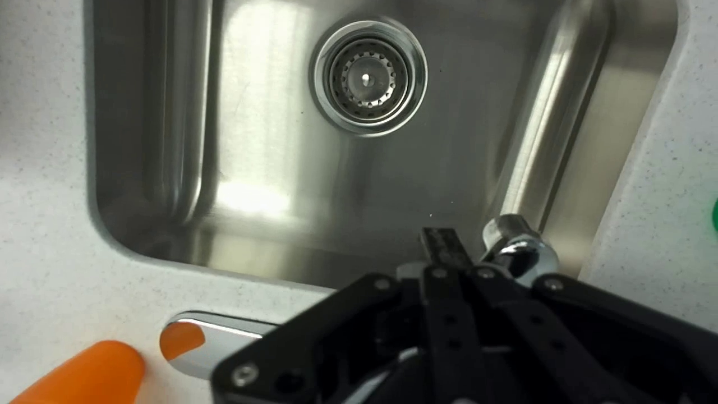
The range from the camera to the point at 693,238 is 31 cm.
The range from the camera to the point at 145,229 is 37 cm.
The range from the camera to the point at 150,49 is 37 cm.
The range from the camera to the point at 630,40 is 33 cm.
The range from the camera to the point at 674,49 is 27 cm.
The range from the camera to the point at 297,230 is 46 cm.
